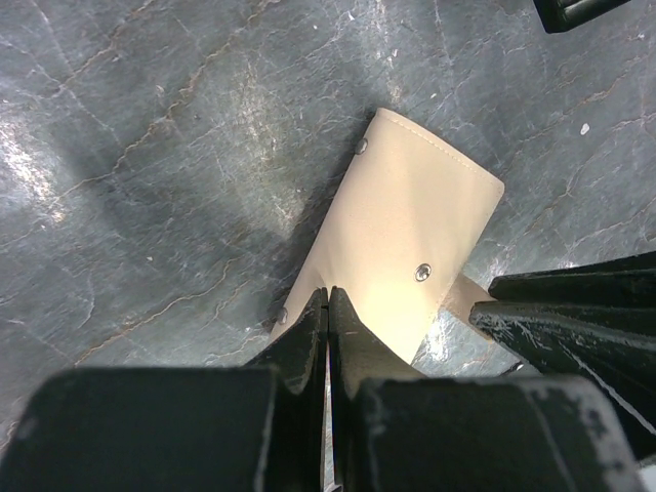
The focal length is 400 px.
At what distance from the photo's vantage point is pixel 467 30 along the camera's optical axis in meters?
0.163

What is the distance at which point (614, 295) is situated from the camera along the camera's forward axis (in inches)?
6.00

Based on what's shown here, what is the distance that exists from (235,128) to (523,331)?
0.138 metres

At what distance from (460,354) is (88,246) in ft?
0.677

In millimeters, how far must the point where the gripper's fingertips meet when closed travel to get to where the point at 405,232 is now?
43

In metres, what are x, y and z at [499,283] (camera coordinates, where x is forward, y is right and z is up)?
(0.188, 0.078, -0.017)

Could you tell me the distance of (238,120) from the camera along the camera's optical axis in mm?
135

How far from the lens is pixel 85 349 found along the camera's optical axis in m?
0.138

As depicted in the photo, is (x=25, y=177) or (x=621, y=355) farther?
(x=621, y=355)

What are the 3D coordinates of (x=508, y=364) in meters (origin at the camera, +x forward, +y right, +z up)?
(0.276, 0.121, -0.081)

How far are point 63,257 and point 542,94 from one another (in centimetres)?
21.7

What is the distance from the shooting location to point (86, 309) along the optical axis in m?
0.133

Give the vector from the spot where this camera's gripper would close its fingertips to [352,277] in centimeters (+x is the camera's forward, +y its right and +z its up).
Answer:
(1.4, 0.9, 0.7)

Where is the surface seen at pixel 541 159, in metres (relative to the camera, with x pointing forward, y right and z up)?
(0.214, 0.112, 0.047)

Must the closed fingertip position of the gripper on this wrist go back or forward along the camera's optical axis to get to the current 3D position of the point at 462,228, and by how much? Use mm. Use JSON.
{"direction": "forward", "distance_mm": 28}

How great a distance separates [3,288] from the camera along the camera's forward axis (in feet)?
0.394

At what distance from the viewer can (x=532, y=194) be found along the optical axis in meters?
0.221

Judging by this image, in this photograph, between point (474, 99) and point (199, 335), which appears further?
point (474, 99)

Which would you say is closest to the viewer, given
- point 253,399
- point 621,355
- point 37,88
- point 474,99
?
point 253,399

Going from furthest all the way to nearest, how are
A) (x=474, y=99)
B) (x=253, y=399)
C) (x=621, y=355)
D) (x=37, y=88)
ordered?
(x=474, y=99), (x=621, y=355), (x=37, y=88), (x=253, y=399)

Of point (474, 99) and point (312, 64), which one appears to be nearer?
point (312, 64)

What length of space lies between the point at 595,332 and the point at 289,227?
117mm

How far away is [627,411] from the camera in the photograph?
14.5cm

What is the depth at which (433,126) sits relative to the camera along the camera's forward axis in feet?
0.568

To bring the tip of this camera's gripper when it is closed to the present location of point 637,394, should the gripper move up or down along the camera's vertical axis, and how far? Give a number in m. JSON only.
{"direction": "down", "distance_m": 0.032}

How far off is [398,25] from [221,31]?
0.217 ft
